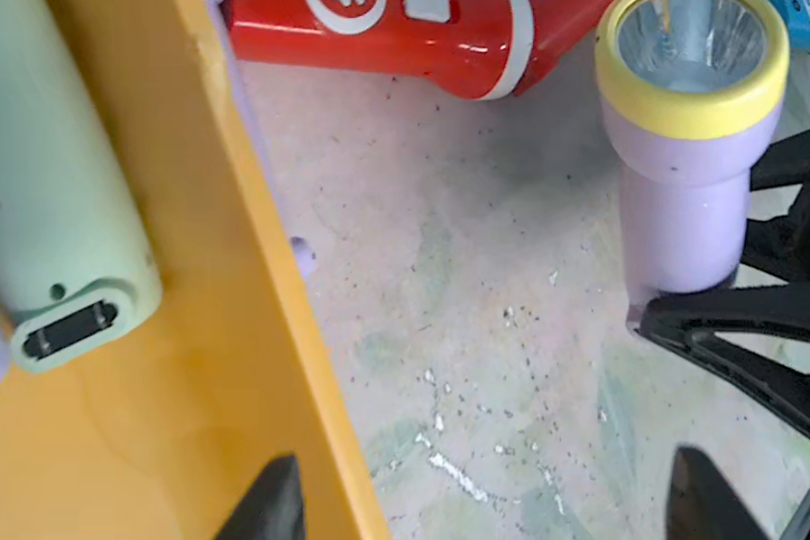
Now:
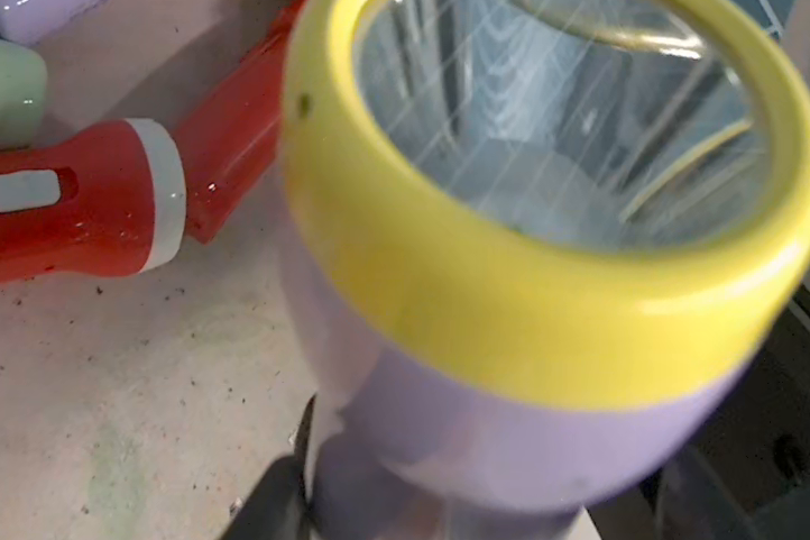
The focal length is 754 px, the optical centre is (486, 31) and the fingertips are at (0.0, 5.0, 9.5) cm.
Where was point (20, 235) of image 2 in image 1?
[417, 39]
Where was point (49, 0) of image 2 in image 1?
out of view
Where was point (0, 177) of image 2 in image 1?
out of view
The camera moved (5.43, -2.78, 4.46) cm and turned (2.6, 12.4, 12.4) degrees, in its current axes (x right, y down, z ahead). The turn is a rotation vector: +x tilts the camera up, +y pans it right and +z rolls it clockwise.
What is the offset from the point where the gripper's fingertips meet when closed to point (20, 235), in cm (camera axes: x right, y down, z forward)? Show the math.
Same point in image 1: (417, 39)
Lens distortion: small
With the camera's turn undone = (417, 39) rotated by (-2.6, -12.4, -12.4) degrees = (255, 108)
Parallax in x = 255 - 20 = 235 px
Pixels from centre = 255 - 486 = -231 px
Depth = (focal length · move right - pixels from centre · move ahead) / parallax = (754 · 5.43 - (-231) · 4.46) / 235 = (4094.22 - (-1030.26)) / 235 = 5124.48 / 235 = 21.8 cm
Right of the camera ≈ -13.4 cm
Down from the camera ≈ 5.5 cm
Offset = (right, down, depth) - fingertips = (-13.4, 5.5, 21.8) - (0.0, 5.0, 9.5) = (-13.4, 0.5, 12.3) cm
Would the fingertips close on that exact spot? no
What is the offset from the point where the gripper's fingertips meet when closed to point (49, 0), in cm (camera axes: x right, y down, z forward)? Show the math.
Same point in image 1: out of view, so can't triangulate
Estimated depth ≈ 25.5 cm
Right of the camera = (x - centre x) · depth / focal length = (49 - 486) · 25.5 / 754 = -14.8 cm
Down from the camera = (y - centre y) · depth / focal length = (0 - 31) · 25.5 / 754 = -1.0 cm
Offset = (right, down, depth) - fingertips = (-14.8, -1.0, 25.5) - (0.0, 5.0, 9.5) = (-14.8, -6.0, 16.0) cm
Would the fingertips close on that exact spot? no
